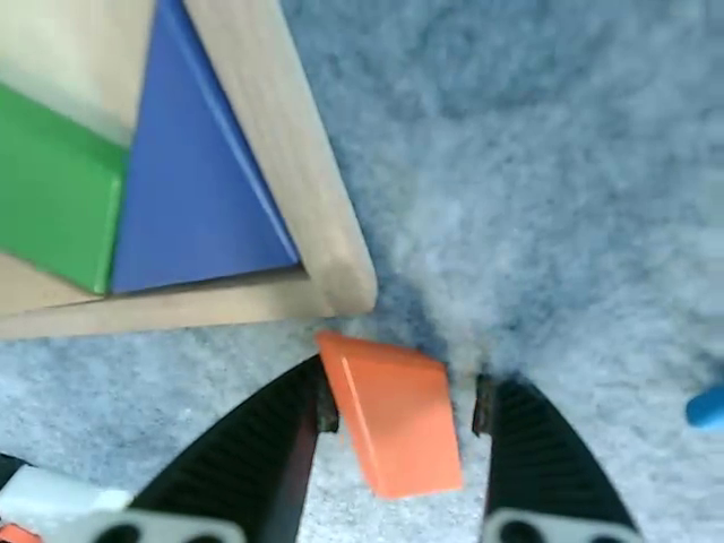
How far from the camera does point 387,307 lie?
0.110 meters

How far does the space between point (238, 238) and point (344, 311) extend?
0.083 ft

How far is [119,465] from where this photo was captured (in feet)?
0.602

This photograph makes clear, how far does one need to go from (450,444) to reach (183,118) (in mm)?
92

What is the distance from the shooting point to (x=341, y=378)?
108 millimetres

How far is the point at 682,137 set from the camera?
0.076 metres

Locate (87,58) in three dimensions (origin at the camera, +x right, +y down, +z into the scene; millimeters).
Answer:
(-49, -36, 87)

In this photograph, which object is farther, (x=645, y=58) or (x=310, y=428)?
(x=310, y=428)

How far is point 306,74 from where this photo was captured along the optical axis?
8.3 centimetres

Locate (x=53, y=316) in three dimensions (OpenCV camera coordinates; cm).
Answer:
(-7.8, 1.1, 12.4)

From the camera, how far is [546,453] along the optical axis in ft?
0.300

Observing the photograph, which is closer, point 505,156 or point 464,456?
point 505,156

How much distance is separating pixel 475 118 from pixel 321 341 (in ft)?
0.180

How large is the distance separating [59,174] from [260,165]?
4.0 centimetres

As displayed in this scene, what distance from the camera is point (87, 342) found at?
0.145 meters

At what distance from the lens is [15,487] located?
0.654 ft

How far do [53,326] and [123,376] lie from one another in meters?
0.030

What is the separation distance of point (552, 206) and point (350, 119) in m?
0.037

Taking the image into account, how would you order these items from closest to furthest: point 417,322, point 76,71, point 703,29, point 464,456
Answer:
point 703,29, point 76,71, point 417,322, point 464,456

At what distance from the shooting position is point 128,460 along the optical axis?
0.592ft

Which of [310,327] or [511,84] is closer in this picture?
[511,84]

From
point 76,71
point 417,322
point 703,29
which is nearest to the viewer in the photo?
point 703,29

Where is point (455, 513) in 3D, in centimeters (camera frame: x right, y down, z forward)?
(2.5, 7.4, 15.8)
